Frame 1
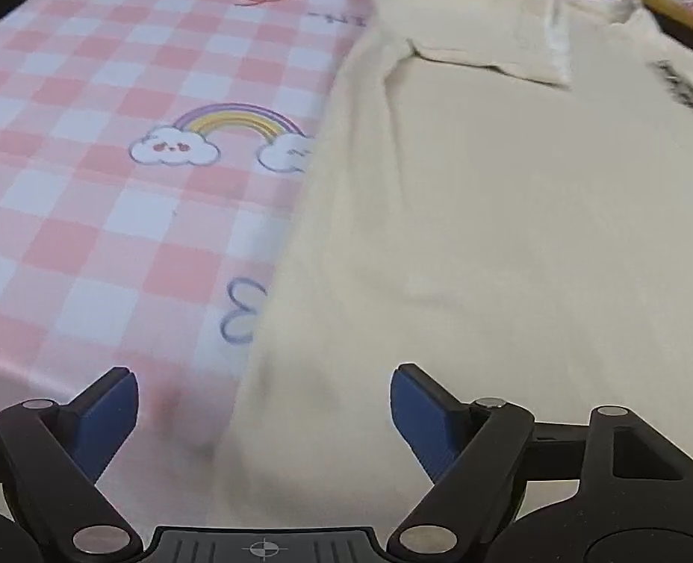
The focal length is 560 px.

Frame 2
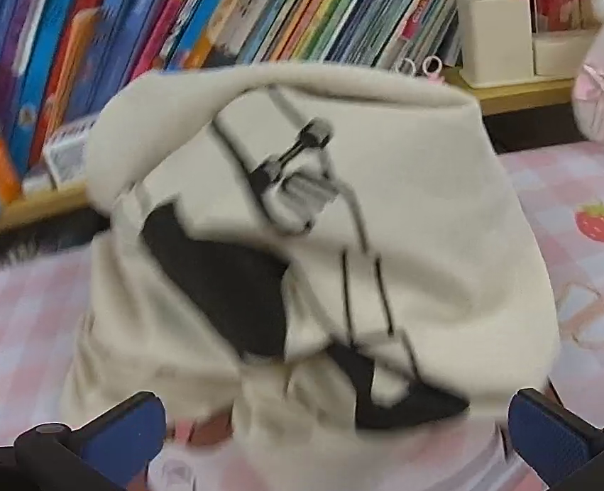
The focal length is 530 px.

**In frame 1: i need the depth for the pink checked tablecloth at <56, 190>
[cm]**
I'd estimate 22.0 centimetres.

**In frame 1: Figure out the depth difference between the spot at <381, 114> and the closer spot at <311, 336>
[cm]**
By about 8.9 centimetres.

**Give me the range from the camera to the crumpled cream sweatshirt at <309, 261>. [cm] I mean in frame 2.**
Its depth is about 16.6 centimetres.

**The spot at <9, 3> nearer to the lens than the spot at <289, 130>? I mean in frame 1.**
No.

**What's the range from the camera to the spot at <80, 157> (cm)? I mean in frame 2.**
Around 40.0 centimetres.

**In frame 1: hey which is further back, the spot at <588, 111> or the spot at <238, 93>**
I think the spot at <588, 111>.

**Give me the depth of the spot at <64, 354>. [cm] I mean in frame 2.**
It's 29.7 centimetres away.

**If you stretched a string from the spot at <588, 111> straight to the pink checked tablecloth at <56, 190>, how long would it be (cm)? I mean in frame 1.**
Around 35.3 centimetres.

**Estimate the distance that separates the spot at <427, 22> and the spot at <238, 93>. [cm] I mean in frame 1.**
19.3 centimetres or so.

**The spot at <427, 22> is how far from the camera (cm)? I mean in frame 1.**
About 40.0 centimetres from the camera.

